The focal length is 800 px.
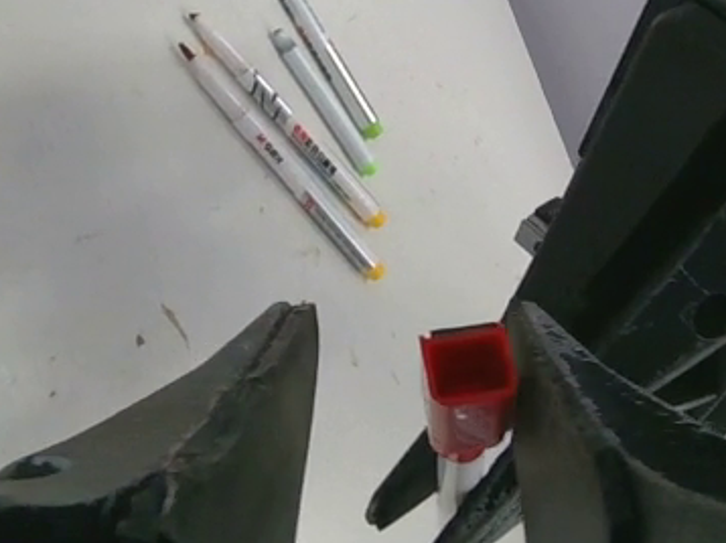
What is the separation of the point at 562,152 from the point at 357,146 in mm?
332

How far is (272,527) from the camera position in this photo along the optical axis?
0.101 m

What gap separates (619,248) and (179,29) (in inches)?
8.67

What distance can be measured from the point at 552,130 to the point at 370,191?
1.048 ft

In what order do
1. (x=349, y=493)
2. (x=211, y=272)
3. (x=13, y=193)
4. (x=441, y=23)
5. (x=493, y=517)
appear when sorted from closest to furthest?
(x=493, y=517) < (x=13, y=193) < (x=211, y=272) < (x=349, y=493) < (x=441, y=23)

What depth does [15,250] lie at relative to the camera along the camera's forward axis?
23.1 centimetres

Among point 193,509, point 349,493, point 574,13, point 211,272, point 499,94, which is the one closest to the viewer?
point 193,509

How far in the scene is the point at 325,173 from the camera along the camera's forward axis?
1.175 feet

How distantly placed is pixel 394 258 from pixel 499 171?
6.84 inches

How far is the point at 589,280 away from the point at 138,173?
0.568 feet

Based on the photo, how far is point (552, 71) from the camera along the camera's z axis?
0.708 m

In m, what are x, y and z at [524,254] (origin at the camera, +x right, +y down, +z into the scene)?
(0.109, -0.012, 0.533)

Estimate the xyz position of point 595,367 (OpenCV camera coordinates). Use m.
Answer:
(0.031, 0.013, 0.107)

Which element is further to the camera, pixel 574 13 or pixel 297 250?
pixel 574 13

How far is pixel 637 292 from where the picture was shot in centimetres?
15.6

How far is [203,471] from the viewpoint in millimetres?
74

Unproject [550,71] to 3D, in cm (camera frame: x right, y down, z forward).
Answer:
(17.2, -18.3, 70.9)

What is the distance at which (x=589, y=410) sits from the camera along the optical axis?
9.1 cm

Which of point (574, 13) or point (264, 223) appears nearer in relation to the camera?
point (264, 223)

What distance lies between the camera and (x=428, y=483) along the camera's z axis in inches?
6.53

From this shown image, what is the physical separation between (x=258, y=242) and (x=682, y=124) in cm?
20.0

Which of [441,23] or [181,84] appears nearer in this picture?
[181,84]

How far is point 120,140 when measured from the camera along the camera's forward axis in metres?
0.273
